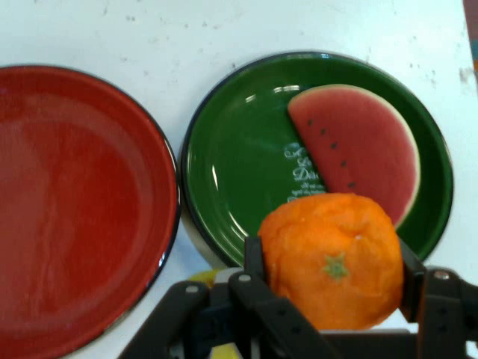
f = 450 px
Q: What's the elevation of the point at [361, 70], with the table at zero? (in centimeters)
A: 3.1 cm
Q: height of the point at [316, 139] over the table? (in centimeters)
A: 1.8 cm
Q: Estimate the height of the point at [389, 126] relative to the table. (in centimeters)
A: 5.2 cm
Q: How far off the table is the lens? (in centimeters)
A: 37.0 cm
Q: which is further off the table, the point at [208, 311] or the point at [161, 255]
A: the point at [208, 311]
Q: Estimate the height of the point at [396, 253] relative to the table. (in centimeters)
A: 21.8 cm
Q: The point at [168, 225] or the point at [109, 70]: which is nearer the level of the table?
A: the point at [109, 70]
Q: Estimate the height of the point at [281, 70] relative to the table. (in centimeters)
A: 2.4 cm
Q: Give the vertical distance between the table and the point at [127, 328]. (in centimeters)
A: 0.0 cm
